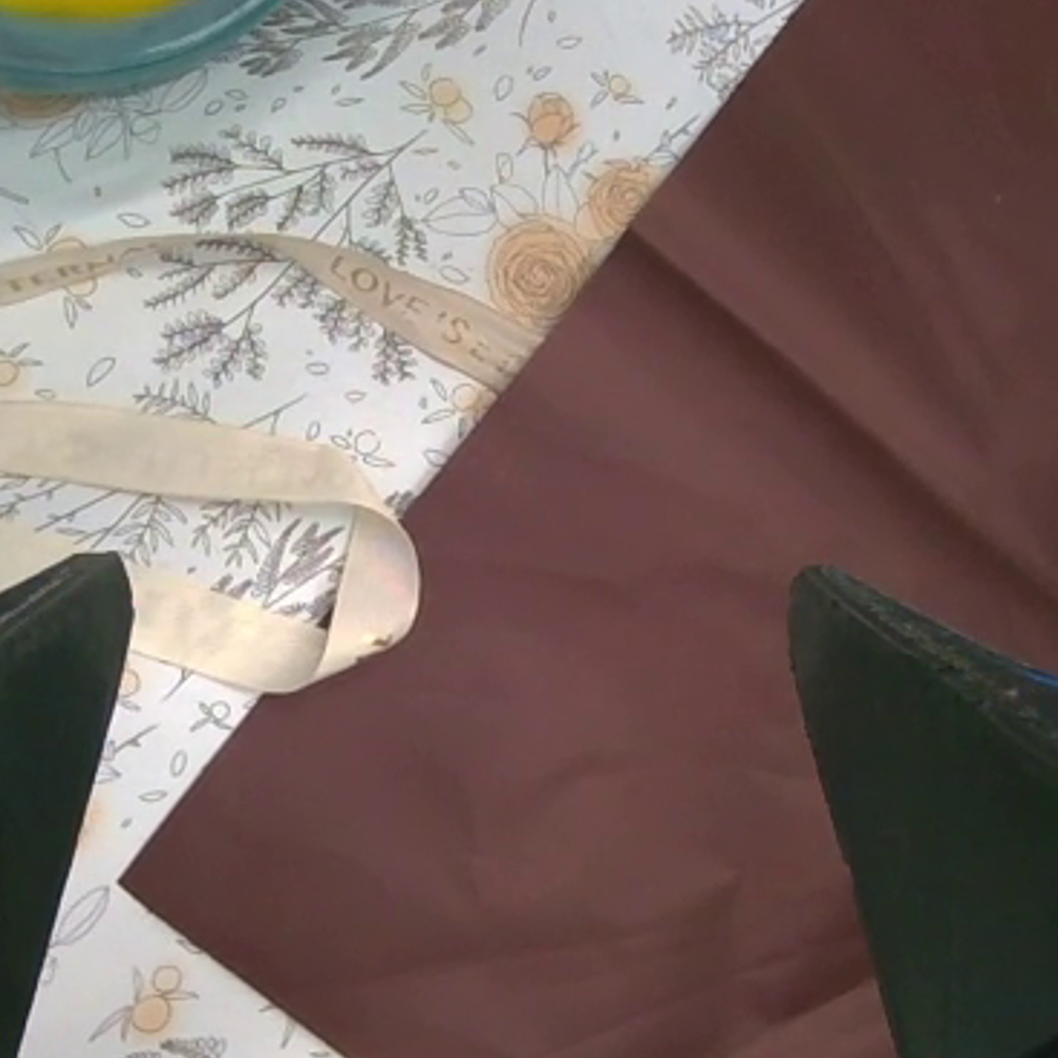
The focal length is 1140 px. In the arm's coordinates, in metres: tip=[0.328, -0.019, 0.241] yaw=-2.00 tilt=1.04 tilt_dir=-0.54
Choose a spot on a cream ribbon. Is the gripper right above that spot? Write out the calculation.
Cream ribbon: at (194, 627)
Going straight down, the gripper lands at: (329, 606)
Gap right in the image ≈ -0.042 m
Gap up in the image ≈ -0.007 m
Image right, in the arm's axes = (cos(yaw), sin(yaw)) = (cos(-2.00), sin(-2.00)) = (-0.416, -0.909)
Image up, in the arm's axes = (-sin(yaw), cos(yaw)) = (0.909, -0.416)
Move = gap right * image right + gap up * image up = -0.042 * (-0.416, -0.909) + (-0.007) * (0.909, -0.416) = (0.011, 0.041) m
New position = tip + move = (0.328, -0.019) + (0.011, 0.041) = (0.339, 0.022) m
Distance to move = sqrt(0.011^2 + 0.041^2) = 0.042 m
Lined up (within 0.02 m)? 0.042 >= 0.02, so no
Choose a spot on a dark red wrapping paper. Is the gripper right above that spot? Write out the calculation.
Dark red wrapping paper: at (1010, 315)
Going straight down, the gripper lands at: (329, 606)
Gap right in the image ≈ 0.252 m
Gap up in the image ≈ 0.110 m
Image right, in the arm's axes = (cos(yaw), sin(yaw)) = (cos(-2.00), sin(-2.00)) = (-0.416, -0.909)
Image up, in the arm's axes = (-sin(yaw), cos(yaw)) = (0.909, -0.416)
Move = gap right * image right + gap up * image up = 0.252 * (-0.416, -0.909) + 0.110 * (0.909, -0.416) = (-0.005, -0.275) m
New position = tip + move = (0.328, -0.019) + (-0.005, -0.275) = (0.323, -0.294) m
Distance to move = sqrt((-0.005)^2 + (-0.275)^2) = 0.275 m
Lined up (within 0.02 m)? 0.275 >= 0.02, so no
